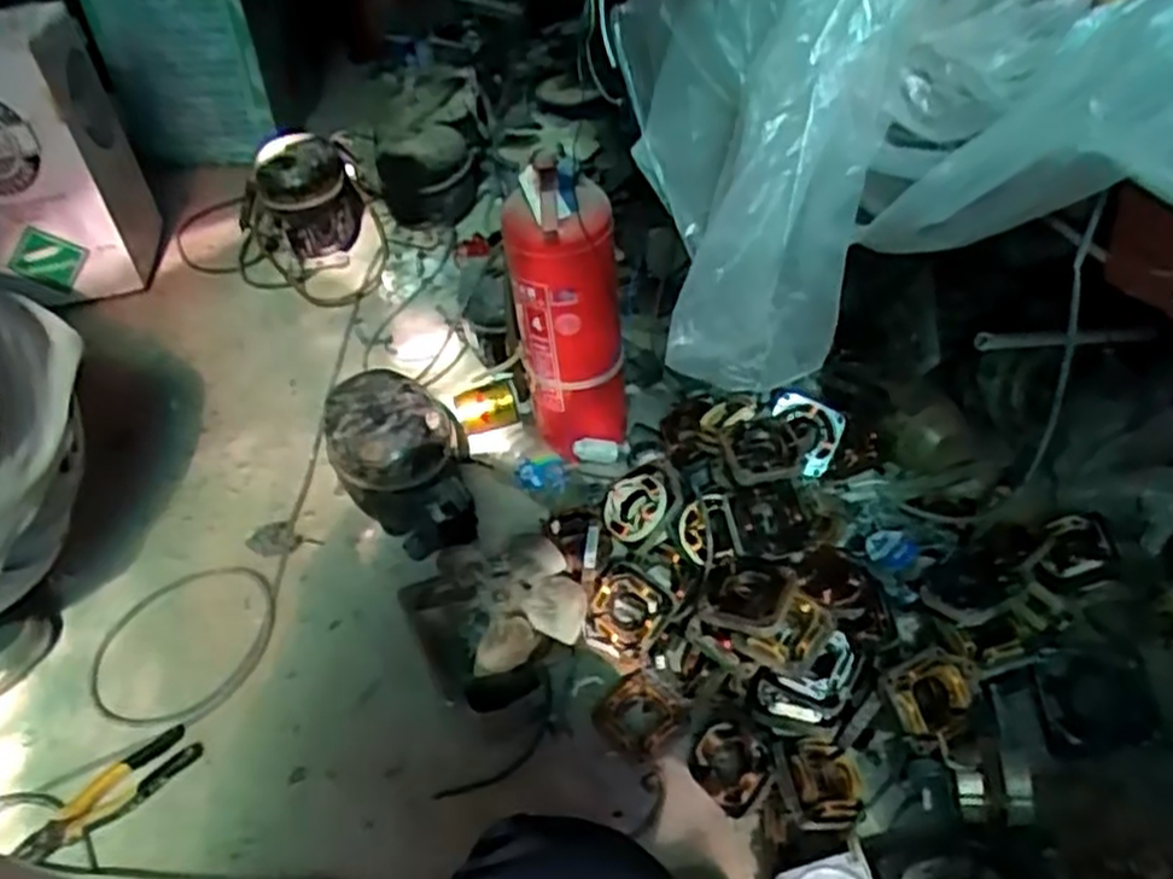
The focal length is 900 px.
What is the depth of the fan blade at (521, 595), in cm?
101.6
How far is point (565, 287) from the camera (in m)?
1.056
